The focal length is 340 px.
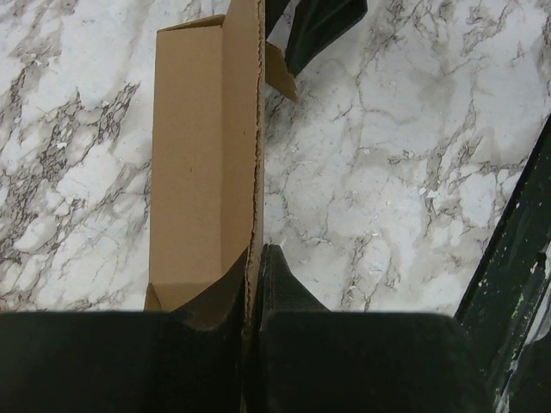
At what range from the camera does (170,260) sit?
0.215 metres

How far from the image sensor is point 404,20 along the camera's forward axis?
36.5 cm

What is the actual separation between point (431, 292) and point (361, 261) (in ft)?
0.245

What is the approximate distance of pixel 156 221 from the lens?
0.218 meters

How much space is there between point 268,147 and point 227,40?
12.9 centimetres

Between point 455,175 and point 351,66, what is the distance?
0.508ft

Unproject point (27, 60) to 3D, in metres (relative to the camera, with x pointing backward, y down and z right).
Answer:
(-0.320, -0.144, -0.241)

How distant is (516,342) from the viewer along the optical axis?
1.047 ft

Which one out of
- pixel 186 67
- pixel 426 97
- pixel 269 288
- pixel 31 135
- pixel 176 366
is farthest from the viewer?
pixel 426 97

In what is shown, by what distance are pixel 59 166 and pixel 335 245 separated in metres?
0.265

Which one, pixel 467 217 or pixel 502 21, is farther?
pixel 502 21

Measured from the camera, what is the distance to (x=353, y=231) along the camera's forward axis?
0.323 metres

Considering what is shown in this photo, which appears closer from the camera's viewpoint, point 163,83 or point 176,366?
point 176,366

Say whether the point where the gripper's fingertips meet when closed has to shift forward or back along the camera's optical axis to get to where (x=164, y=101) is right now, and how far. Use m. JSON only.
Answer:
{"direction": "forward", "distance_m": 0.081}

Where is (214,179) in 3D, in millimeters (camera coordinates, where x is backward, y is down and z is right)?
(-218, -20, -41)

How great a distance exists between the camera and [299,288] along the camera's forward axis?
0.310 feet

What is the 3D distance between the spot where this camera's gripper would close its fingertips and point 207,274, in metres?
0.078

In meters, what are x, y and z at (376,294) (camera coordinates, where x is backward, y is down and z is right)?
(-0.315, 0.078, 0.092)

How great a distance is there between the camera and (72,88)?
319mm

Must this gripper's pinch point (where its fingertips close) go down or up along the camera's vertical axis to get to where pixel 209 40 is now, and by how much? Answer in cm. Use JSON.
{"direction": "up", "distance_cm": 13.7}

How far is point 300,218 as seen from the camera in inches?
12.59

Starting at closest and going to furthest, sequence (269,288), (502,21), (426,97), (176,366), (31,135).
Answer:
(176,366) < (269,288) < (31,135) < (426,97) < (502,21)

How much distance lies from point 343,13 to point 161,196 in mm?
194

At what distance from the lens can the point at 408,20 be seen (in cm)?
36.6

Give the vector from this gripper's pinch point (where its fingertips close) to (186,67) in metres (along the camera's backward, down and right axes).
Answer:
(-0.083, -0.118, -0.056)

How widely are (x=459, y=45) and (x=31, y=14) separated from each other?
17.41 inches

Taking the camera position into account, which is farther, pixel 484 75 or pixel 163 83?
pixel 484 75
